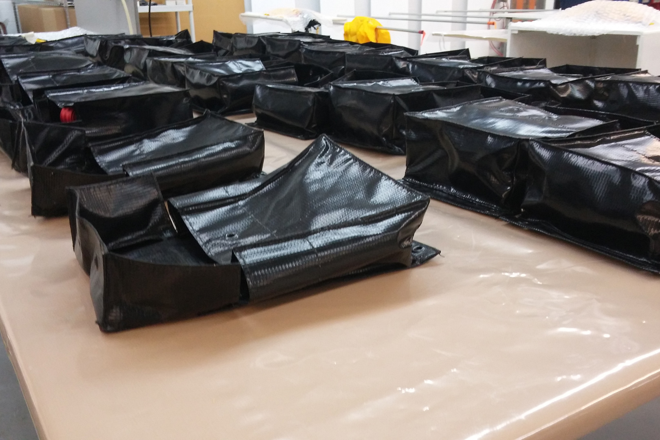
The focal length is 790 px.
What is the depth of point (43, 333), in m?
0.805
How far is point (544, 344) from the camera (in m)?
0.783
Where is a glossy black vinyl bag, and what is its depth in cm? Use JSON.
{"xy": [240, 238], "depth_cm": 84.8}
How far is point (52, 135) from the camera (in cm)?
104.1
